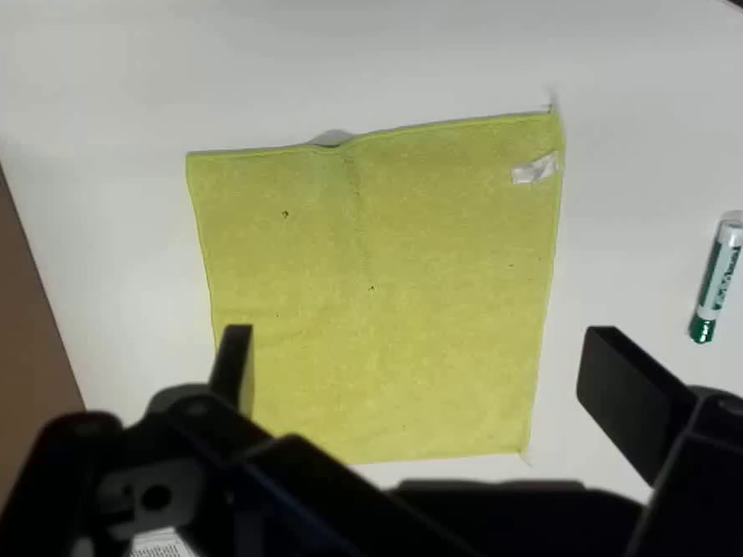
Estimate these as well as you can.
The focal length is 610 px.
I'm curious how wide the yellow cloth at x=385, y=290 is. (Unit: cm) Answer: roughly 31.1 cm
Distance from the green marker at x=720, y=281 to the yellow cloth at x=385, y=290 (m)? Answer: Around 0.293 m.
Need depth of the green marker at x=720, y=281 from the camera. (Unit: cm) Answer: 53.9 cm or so.
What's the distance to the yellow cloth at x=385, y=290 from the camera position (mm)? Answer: 558 mm, roughly.
